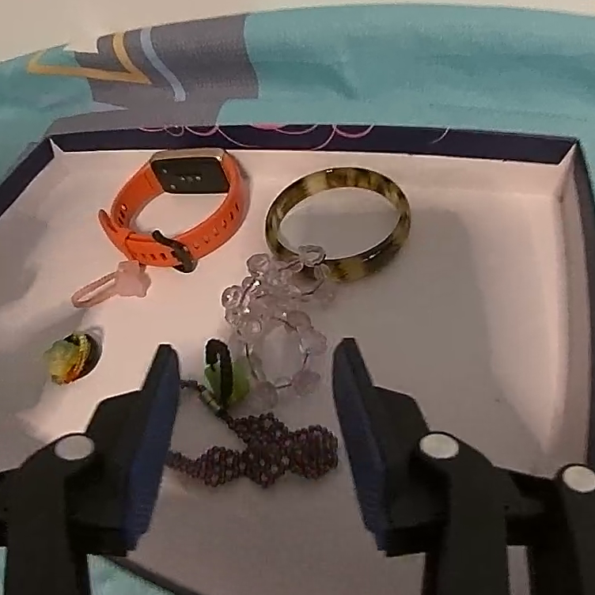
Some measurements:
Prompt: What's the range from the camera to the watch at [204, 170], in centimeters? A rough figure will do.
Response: ~23cm

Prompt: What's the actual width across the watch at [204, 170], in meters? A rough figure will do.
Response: ~0.07m

